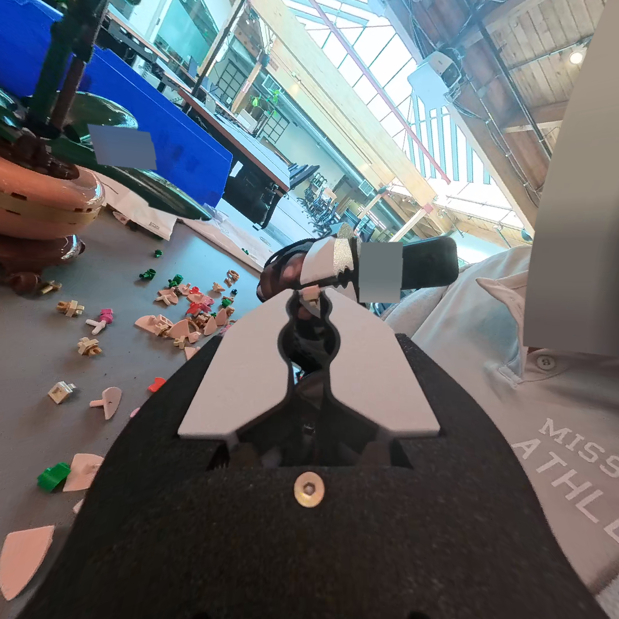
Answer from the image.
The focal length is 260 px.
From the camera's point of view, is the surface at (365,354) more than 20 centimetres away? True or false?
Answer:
false
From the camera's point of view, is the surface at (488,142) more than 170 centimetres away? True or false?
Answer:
true
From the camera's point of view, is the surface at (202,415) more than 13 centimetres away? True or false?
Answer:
false
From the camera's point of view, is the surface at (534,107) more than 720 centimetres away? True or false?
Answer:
false
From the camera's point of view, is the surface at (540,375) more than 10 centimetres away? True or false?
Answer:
true
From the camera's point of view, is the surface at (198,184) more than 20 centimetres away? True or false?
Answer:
true
